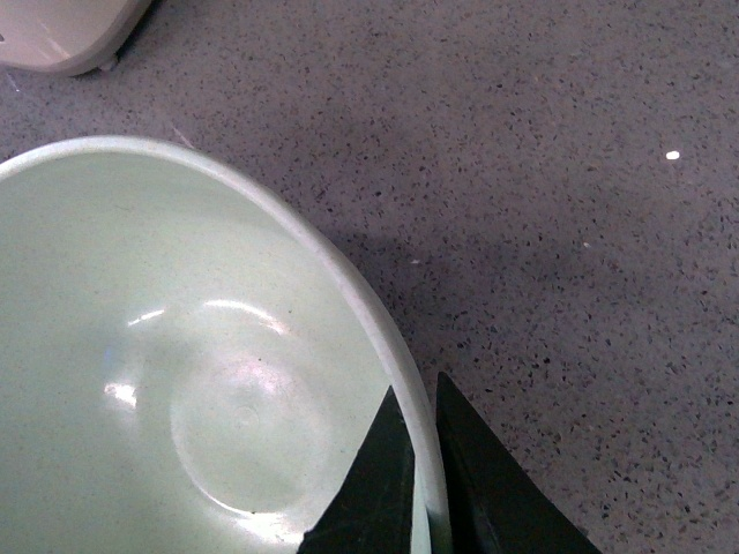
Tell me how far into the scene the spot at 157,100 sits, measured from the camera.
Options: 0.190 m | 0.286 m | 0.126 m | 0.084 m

0.286 m

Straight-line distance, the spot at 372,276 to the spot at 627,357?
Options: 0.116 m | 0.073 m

0.116 m

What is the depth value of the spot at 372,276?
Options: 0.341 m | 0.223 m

0.223 m

